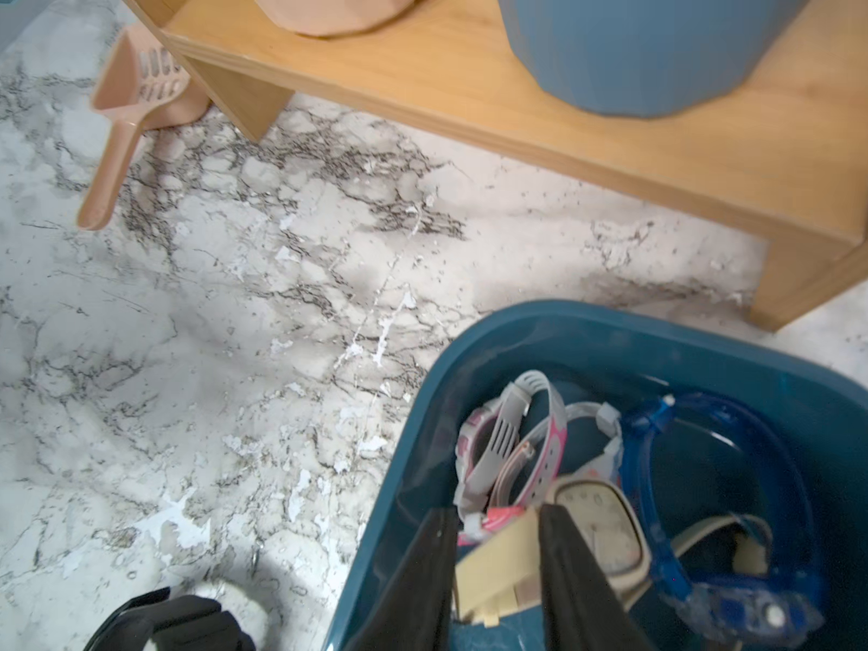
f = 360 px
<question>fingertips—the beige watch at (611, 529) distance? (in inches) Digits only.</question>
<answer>2</answer>
